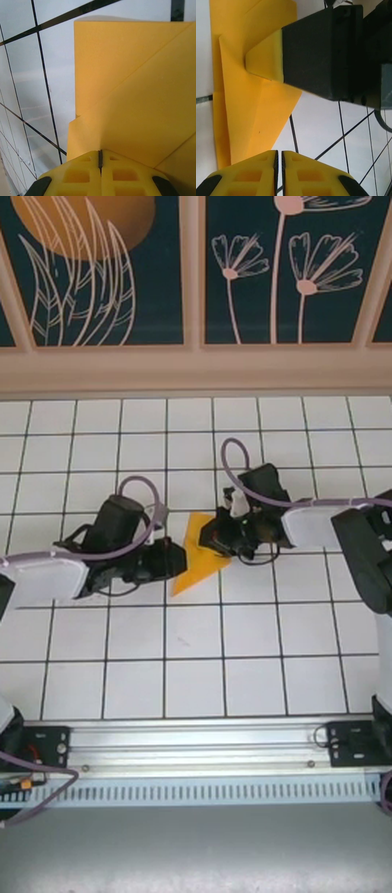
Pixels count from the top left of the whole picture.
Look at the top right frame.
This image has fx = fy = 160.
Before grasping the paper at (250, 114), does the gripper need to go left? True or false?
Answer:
true
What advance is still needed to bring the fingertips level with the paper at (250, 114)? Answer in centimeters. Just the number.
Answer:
4.5
